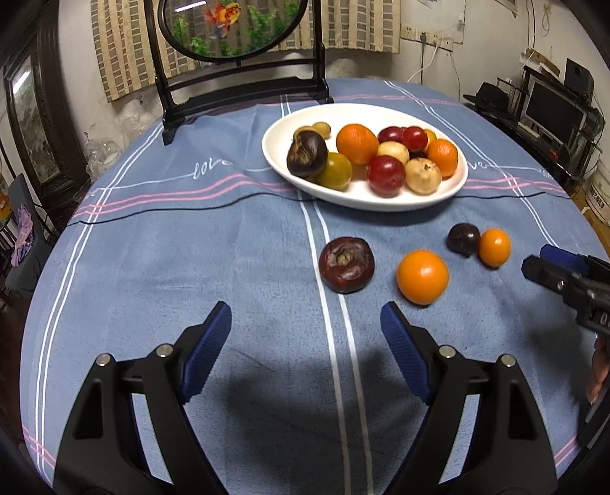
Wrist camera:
With the gripper camera view in mind, would the wrinkled dark-red fruit at x=346, y=262 be wider than 2.4 in? True or false?
Answer: False.
If the white plate at x=357, y=110 stays put, does the wrinkled dark-red fruit at x=346, y=262 need a nudge closer to the camera or farther from the camera to meet it?
Answer: farther
